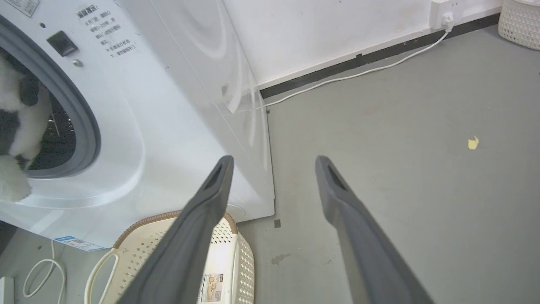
### Less than 37 inches from the camera: is that where the spot at [459, 196] is?
Yes

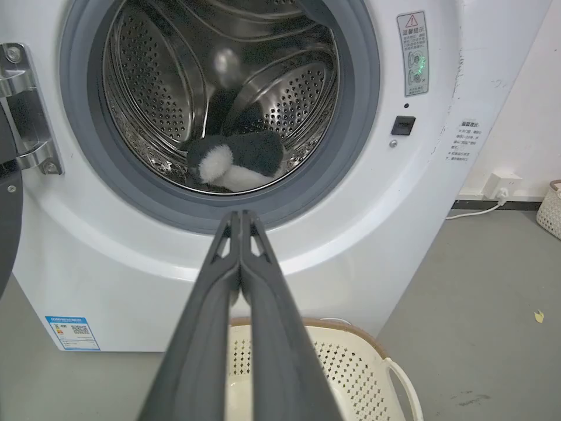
### Less than 27 inches from the camera: is that where the spot at [355, 52] is?
Yes

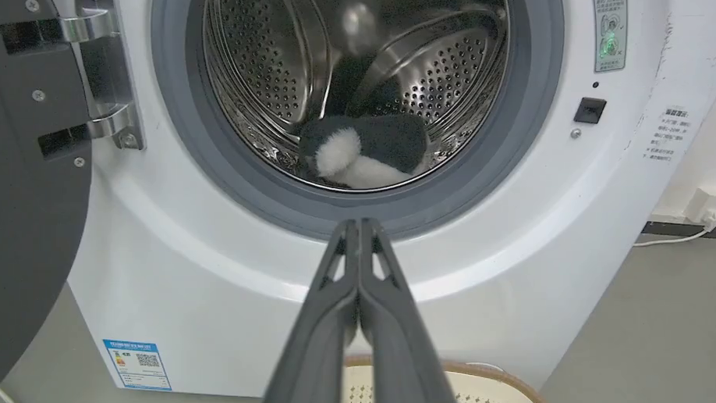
### Less than 20 inches from the camera: is that where the spot at [134, 207] is?
Yes

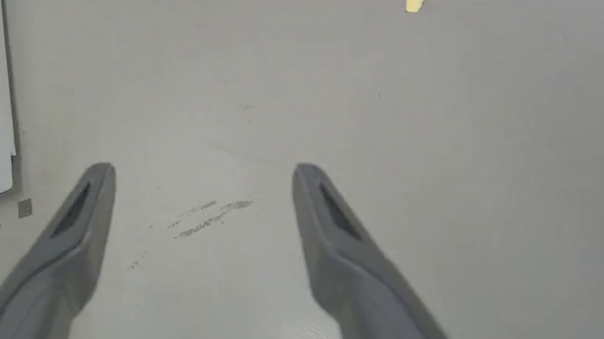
### Less than 30 inches from the camera: is that where the spot at [257, 40] is?
Yes

